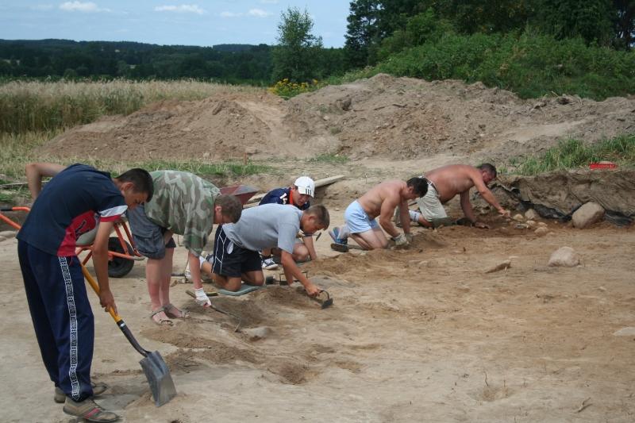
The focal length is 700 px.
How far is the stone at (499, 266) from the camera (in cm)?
815.6
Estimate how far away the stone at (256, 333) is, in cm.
616.0
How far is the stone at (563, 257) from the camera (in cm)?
820.3
